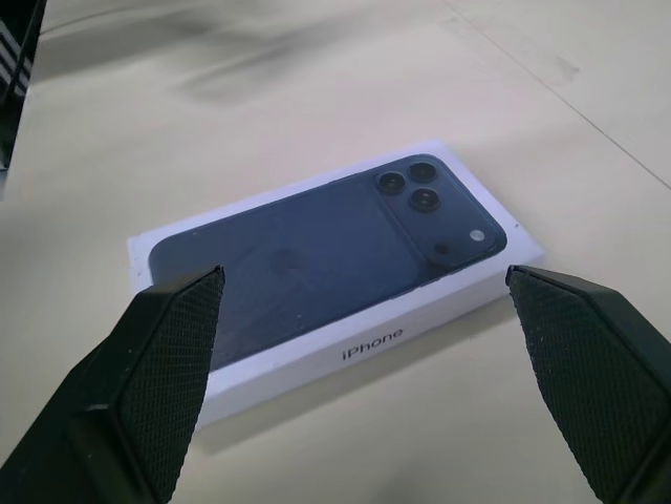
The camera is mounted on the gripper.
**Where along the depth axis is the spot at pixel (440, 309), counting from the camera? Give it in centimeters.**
17.9 centimeters

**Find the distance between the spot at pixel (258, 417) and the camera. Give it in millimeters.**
170 millimeters

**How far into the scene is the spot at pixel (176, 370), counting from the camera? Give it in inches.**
2.8 inches

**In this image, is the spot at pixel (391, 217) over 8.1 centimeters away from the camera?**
yes

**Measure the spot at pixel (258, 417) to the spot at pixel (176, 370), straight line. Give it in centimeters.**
10.9 centimeters

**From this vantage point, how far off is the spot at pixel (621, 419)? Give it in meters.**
0.064 meters

